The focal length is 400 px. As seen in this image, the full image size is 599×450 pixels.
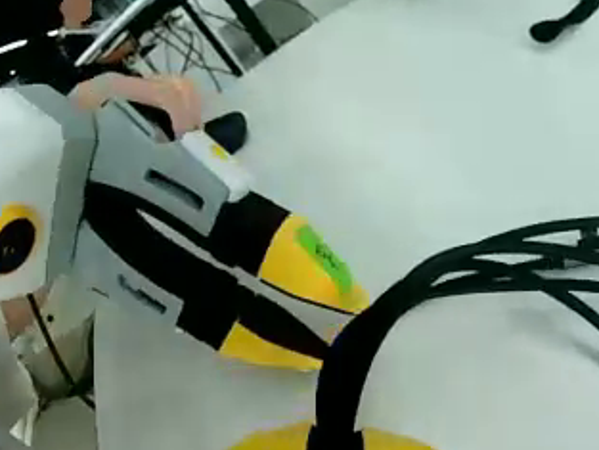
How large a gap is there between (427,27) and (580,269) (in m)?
0.294

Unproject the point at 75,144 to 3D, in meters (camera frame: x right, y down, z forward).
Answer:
(-0.082, -0.029, 0.129)

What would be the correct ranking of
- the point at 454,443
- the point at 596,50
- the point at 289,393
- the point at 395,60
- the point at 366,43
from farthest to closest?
the point at 366,43, the point at 395,60, the point at 596,50, the point at 289,393, the point at 454,443

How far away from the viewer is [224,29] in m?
1.646

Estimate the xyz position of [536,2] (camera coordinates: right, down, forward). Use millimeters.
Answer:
(206, -203, 278)

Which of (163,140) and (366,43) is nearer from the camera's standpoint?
(163,140)

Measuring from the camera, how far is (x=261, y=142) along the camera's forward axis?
35.8 cm

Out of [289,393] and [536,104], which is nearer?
[289,393]

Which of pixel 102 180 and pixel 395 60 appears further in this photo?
pixel 395 60

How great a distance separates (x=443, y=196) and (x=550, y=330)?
0.307ft

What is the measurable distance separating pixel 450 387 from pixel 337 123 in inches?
8.72

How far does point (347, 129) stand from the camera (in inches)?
11.49

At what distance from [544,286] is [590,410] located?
0.051m

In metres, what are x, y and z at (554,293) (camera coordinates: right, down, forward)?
(0.094, 0.026, 0.128)

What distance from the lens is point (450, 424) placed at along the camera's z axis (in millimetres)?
128

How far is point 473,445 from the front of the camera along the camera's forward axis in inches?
4.62

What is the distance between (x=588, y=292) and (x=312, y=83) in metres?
0.323

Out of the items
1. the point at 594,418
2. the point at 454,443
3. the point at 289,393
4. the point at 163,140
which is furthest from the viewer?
the point at 289,393

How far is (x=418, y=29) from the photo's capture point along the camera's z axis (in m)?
0.349

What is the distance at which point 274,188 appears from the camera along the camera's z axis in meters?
0.294

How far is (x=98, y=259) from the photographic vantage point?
0.541ft

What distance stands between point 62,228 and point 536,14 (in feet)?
1.194

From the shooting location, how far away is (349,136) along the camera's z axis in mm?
285
